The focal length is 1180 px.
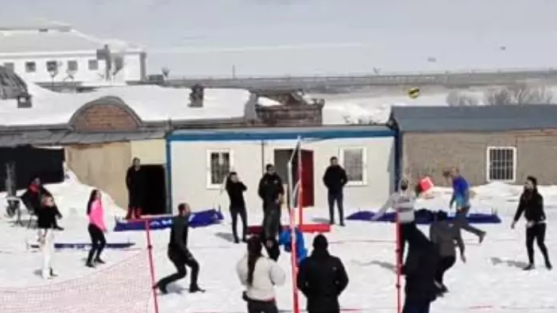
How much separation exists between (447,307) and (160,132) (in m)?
17.8

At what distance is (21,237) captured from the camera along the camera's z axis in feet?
73.9

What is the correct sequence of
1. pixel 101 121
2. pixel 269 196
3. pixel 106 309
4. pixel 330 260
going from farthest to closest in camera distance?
pixel 101 121 > pixel 269 196 > pixel 106 309 > pixel 330 260

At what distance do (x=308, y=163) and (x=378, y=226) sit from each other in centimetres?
777

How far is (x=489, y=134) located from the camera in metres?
30.7

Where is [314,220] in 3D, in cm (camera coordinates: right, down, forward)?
(73, 131, 2415)

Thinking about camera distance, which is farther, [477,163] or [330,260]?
[477,163]

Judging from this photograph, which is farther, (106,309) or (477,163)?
(477,163)

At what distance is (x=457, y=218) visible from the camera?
18.6m

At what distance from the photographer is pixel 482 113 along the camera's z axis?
33.2 meters

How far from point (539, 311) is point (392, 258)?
13.7ft

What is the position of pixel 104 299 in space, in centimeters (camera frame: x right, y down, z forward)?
(-245, 202, 1663)

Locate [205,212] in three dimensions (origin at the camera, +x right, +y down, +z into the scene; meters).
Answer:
(-1.58, 1.21, 25.49)

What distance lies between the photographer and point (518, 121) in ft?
102

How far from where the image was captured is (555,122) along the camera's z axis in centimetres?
3089

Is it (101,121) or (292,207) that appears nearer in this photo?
(292,207)

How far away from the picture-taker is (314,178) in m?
30.8

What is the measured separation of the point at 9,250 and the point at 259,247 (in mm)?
10666

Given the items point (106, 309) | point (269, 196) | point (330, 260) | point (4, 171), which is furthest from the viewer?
point (4, 171)

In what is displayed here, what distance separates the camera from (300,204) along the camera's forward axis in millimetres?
19617

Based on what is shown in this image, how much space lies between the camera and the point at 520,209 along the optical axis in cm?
1800

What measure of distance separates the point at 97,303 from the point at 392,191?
1523cm

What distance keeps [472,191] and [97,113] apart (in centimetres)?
2590
